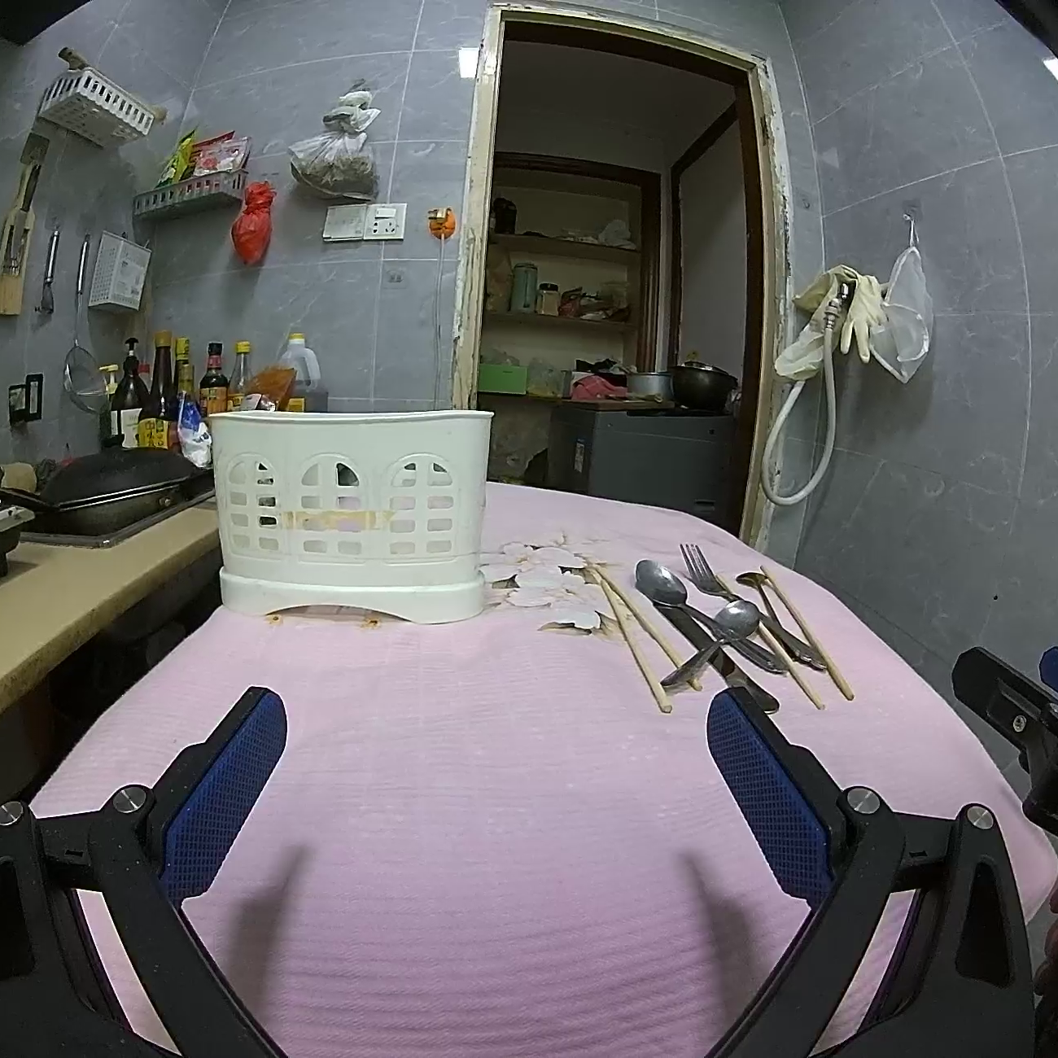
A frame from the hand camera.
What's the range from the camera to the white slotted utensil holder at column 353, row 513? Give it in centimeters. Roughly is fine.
29 centimeters.
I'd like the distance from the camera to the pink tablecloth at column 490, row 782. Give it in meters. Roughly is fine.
0.18 meters.
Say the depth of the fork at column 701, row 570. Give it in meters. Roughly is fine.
0.41 meters.
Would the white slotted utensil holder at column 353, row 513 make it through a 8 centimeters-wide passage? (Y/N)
N.
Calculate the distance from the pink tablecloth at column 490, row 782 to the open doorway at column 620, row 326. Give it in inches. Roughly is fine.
93 inches.
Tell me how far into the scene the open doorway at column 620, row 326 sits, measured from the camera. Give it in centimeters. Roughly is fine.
214 centimeters.
